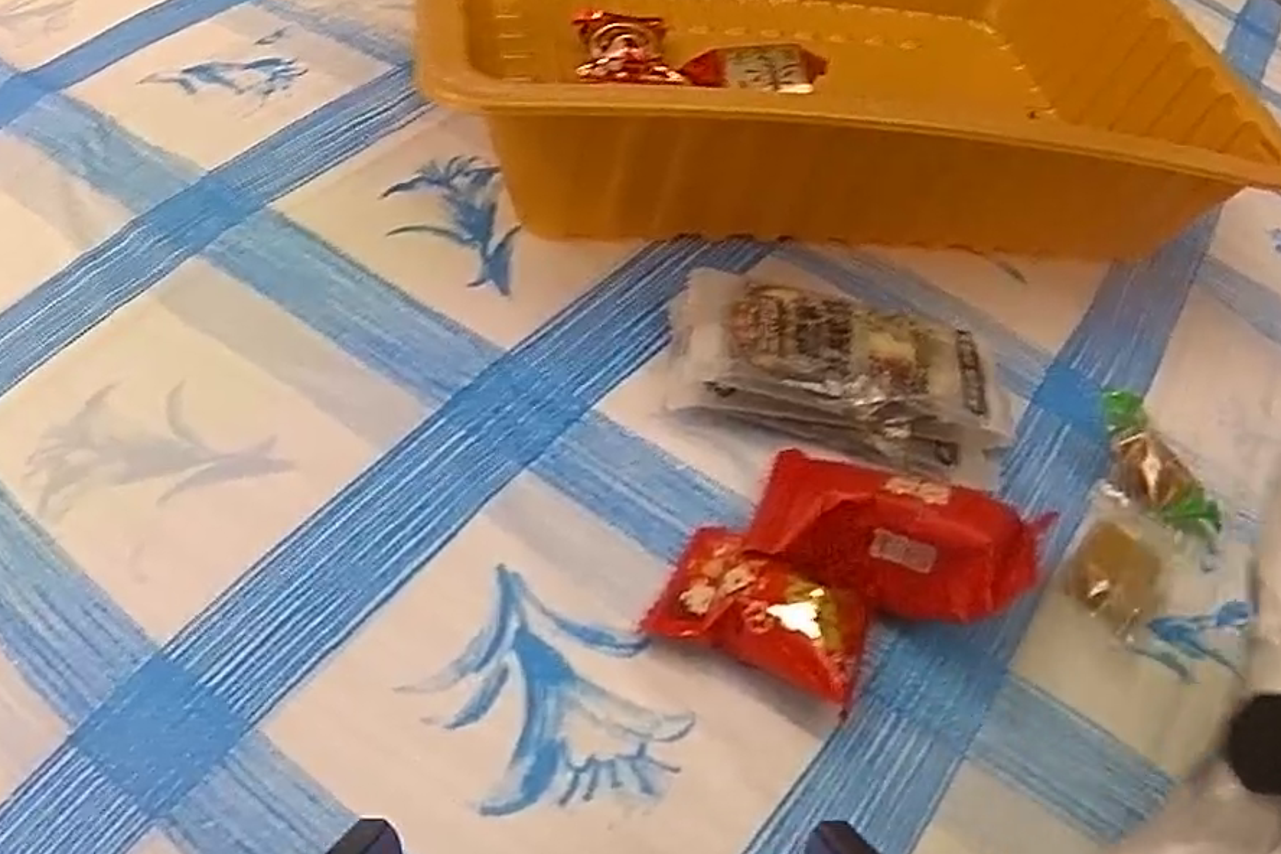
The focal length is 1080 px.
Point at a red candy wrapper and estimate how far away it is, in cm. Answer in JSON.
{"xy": [921, 548], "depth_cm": 21.4}
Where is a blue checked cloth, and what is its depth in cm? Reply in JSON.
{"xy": [78, 458], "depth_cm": 23.6}
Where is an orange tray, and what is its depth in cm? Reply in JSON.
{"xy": [1016, 93], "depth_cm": 38.0}
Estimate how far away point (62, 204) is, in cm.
28.6
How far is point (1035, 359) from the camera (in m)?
0.29
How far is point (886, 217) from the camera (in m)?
0.30
